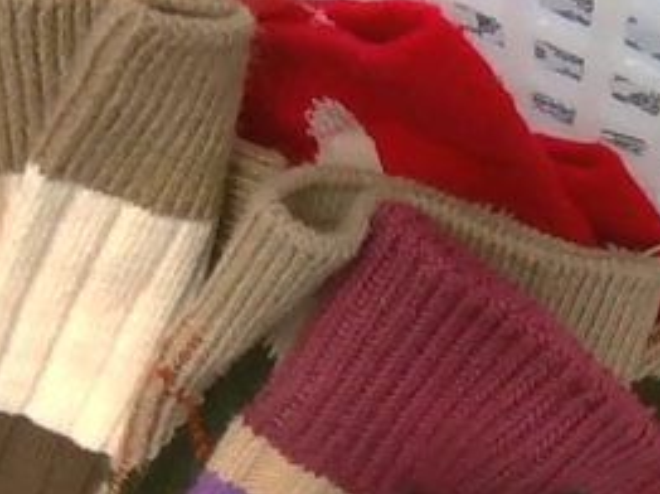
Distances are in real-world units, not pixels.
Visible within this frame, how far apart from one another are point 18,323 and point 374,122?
0.056 metres

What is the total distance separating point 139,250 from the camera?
0.437ft

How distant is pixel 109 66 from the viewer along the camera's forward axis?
0.123 metres

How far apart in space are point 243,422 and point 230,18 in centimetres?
5.4

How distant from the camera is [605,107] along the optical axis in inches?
4.84

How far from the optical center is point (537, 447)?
127 millimetres

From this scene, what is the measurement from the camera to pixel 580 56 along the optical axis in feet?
0.376

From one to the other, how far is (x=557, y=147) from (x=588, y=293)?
0.020 meters

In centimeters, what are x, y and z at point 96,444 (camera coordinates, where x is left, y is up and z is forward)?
(3.4, -3.0, 15.2)

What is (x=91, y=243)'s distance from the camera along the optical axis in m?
0.132

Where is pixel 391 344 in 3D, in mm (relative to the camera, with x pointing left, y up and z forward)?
(-8, -13, 131)

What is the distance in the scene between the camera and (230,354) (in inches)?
5.60

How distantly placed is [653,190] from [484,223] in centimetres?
2.5

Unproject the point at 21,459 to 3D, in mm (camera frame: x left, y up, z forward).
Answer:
(46, -32, 153)

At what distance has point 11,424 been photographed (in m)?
0.152

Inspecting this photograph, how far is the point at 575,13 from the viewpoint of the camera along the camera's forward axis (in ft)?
0.349
